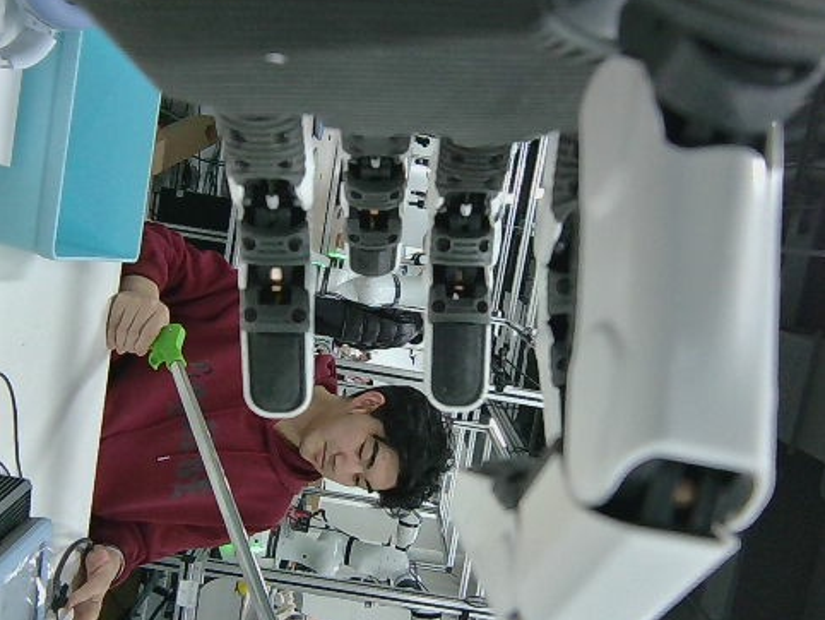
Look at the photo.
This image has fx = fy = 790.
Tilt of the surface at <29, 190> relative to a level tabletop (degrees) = 87
